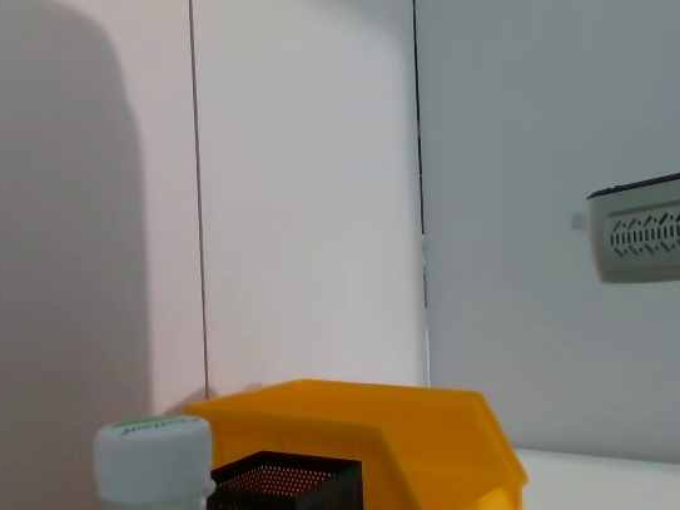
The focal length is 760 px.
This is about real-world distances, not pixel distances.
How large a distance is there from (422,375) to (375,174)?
0.260 metres

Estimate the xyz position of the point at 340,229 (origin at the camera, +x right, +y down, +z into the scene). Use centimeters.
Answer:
(0.0, -2.6, 80.2)

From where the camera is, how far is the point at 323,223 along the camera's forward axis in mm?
778

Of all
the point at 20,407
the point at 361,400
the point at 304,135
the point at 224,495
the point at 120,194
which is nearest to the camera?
the point at 224,495

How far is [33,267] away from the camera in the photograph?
49.4 centimetres

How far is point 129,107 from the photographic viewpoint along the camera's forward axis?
0.569m

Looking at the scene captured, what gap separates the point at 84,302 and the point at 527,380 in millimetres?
554

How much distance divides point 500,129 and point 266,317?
1.317ft

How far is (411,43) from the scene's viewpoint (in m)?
0.966

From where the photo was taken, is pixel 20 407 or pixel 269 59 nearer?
pixel 20 407

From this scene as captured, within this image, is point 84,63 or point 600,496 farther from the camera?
point 600,496

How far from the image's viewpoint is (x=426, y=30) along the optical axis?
0.970 m

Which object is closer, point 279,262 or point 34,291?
point 34,291

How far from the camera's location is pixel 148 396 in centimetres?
56.9

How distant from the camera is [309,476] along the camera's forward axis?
1.434 ft

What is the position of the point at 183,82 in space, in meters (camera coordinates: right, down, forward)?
(-0.126, -0.140, 0.619)

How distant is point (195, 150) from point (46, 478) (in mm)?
274

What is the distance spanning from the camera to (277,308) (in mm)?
706

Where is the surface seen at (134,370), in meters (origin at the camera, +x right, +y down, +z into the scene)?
(-0.151, 0.085, 0.560)

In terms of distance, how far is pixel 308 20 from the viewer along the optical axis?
0.776 metres

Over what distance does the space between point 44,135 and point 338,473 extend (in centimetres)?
29.3

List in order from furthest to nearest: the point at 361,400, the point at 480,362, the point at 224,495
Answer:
the point at 480,362, the point at 361,400, the point at 224,495

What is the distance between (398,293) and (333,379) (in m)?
0.167
